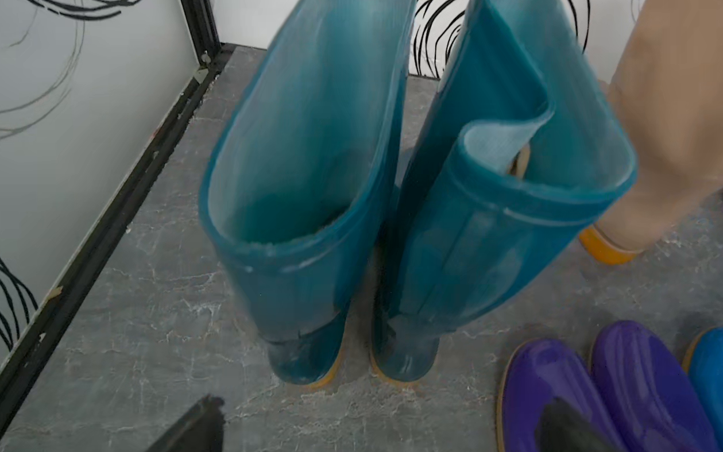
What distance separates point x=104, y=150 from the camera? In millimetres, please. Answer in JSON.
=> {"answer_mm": 457}
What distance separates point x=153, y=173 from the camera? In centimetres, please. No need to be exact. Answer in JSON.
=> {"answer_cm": 46}
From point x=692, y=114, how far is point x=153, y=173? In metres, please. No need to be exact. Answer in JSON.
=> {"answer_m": 0.54}
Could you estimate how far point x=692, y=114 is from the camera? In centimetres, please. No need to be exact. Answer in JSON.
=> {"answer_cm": 29}
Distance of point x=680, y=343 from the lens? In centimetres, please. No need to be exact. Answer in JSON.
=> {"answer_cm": 38}
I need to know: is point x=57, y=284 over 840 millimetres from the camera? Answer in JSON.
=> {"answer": false}
